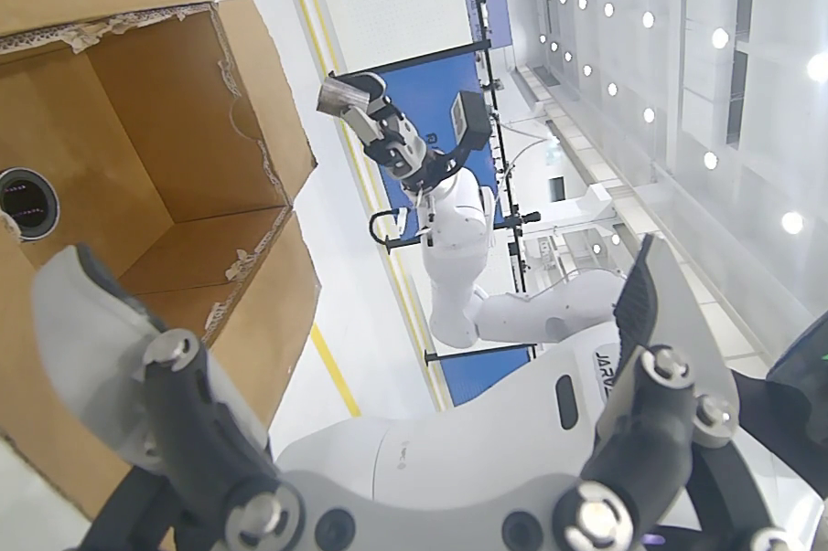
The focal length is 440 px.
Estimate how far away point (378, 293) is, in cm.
362.8
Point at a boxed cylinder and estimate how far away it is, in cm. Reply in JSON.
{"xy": [24, 203], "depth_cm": 28.5}
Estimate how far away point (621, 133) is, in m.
7.505
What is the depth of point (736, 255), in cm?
547.5
